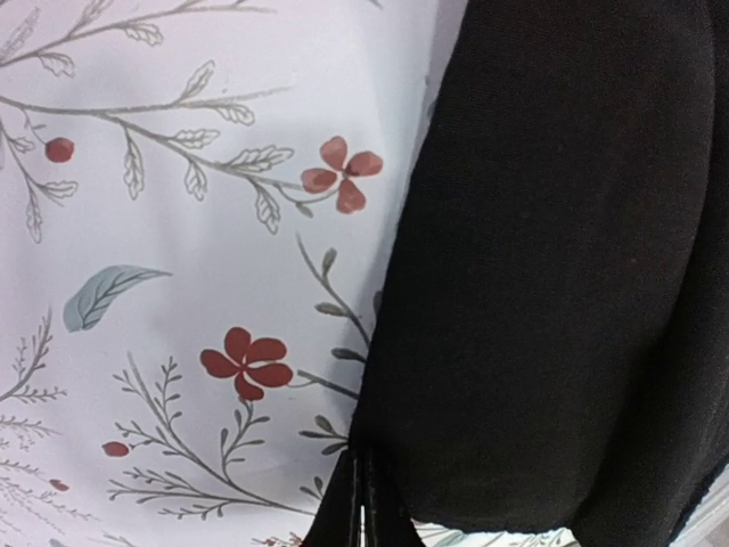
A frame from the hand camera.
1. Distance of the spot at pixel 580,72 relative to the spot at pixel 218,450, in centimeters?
Approximately 12.5 centimeters.
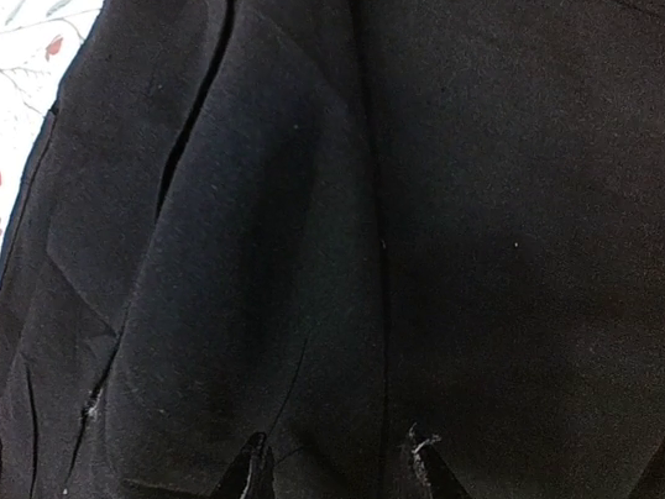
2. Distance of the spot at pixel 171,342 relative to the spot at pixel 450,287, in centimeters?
Approximately 7.9 centimeters.
